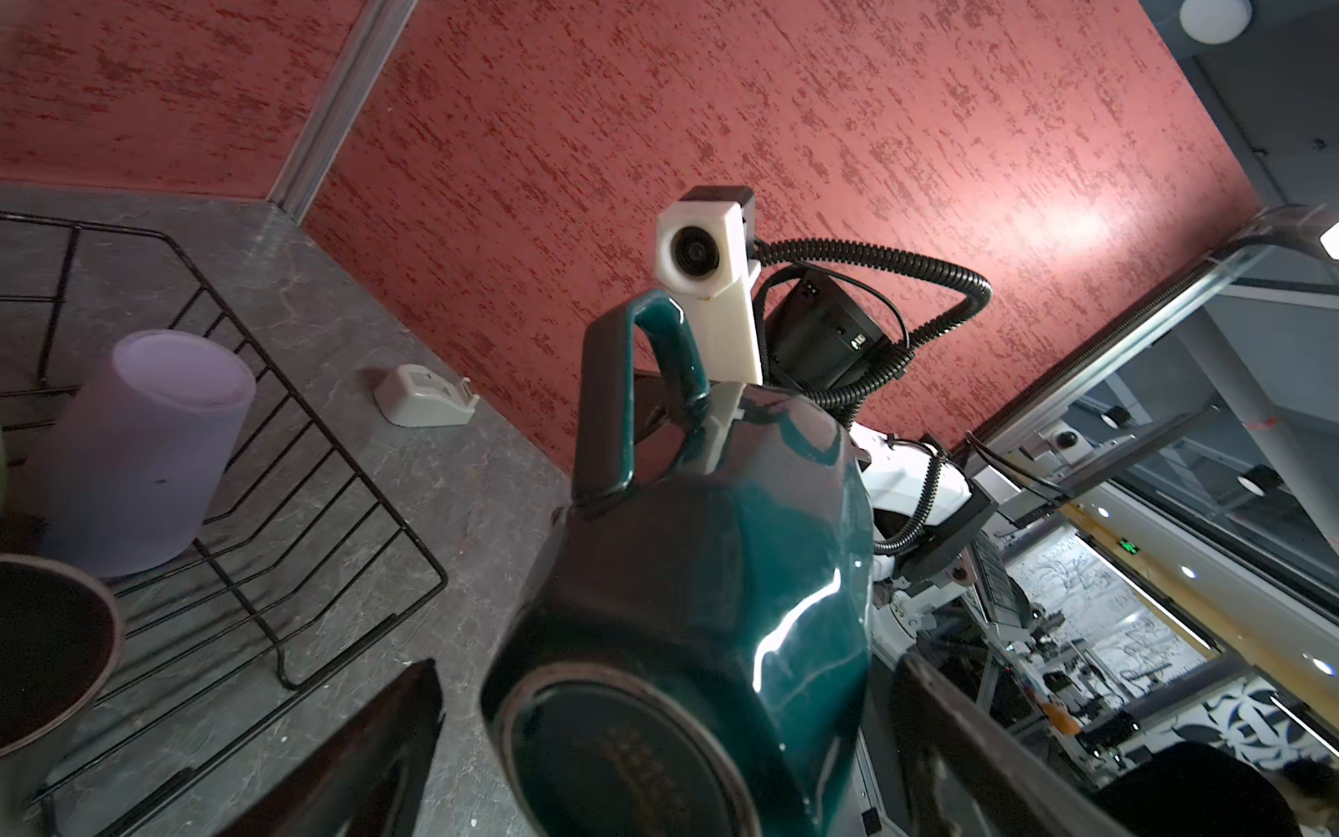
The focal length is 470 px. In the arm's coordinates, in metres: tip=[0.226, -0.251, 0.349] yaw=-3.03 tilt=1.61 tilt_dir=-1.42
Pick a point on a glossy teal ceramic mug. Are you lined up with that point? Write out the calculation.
Glossy teal ceramic mug: at (671, 702)
Going straight down, the gripper lands at: (665, 680)
Offset right in the picture: about -0.013 m
Offset up in the picture: about -0.019 m
Picture right, in the arm's axes = (cos(yaw), sin(yaw)) = (cos(-3.03), sin(-3.03)) = (-0.994, -0.111)
Picture up, in the arm's axes = (-sin(yaw), cos(yaw)) = (0.111, -0.994)
Move = offset right * picture right + offset up * picture up = -0.013 * (-0.994, -0.111) + (-0.019) * (0.111, -0.994) = (0.011, 0.020) m
New position = tip + move = (0.226, -0.251) + (0.011, 0.020) = (0.237, -0.231) m
Distance to move = sqrt(0.011^2 + 0.020^2) = 0.023 m
Lined up (within 0.02 m)? 0.023 >= 0.02, so no
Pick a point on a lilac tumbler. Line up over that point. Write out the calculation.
Lilac tumbler: at (123, 472)
Going straight down, the gripper lands at: (665, 680)
Offset right in the picture: about -0.190 m
Offset up in the picture: about 0.156 m
Picture right, in the arm's axes = (cos(yaw), sin(yaw)) = (cos(-3.03), sin(-3.03)) = (-0.994, -0.111)
Picture up, in the arm's axes = (-sin(yaw), cos(yaw)) = (0.111, -0.994)
Move = offset right * picture right + offset up * picture up = -0.190 * (-0.994, -0.111) + 0.156 * (0.111, -0.994) = (0.206, -0.134) m
New position = tip + move = (0.226, -0.251) + (0.206, -0.134) = (0.432, -0.385) m
Distance to move = sqrt(0.206^2 + (-0.134)^2) = 0.246 m
Lined up before moving (within 0.02 m)? 0.246 >= 0.02, so no
